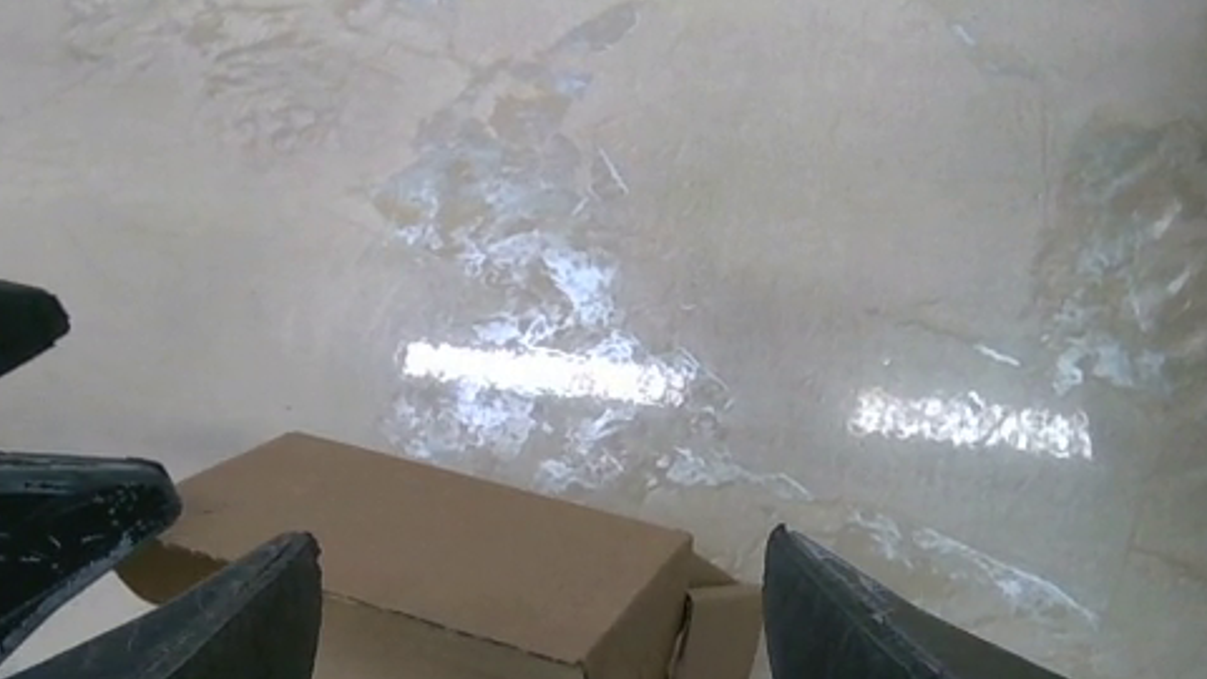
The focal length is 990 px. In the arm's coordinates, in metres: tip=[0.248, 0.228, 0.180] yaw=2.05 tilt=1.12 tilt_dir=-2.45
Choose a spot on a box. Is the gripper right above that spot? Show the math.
Box: pixel (534, 657)
Where the gripper would land: (629, 570)
Offset right in the picture: about -0.008 m
Offset up in the picture: about -0.016 m
Picture right, in the arm's axes = (cos(yaw), sin(yaw)) = (cos(2.05), sin(2.05)) = (-0.461, 0.887)
Picture up, in the arm's axes = (-sin(yaw), cos(yaw)) = (-0.887, -0.461)
Move = offset right * picture right + offset up * picture up = -0.008 * (-0.461, 0.887) + (-0.016) * (-0.887, -0.461) = (0.018, 0.000) m
New position = tip + move = (0.248, 0.228) + (0.018, 0.000) = (0.266, 0.228) m
Distance to move = sqrt(0.018^2 + 0.000^2) = 0.018 m
Lined up (within 0.02 m)? 0.018 < 0.02, so yes
